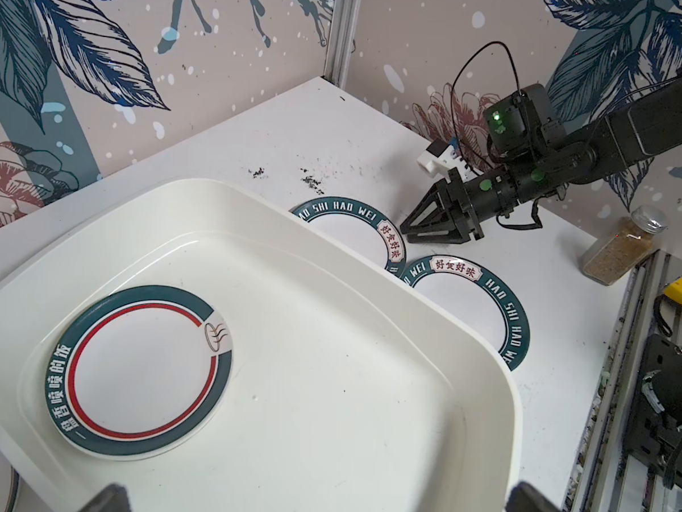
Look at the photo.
A string stretched from point x=409, y=301 to point x=391, y=423 would measure 126 millimeters.
Going straight from point x=557, y=162 to point x=631, y=241 covers 215 millimeters.
The depth of point x=419, y=37 exceeds that of point x=225, y=30 by 137 millimeters.
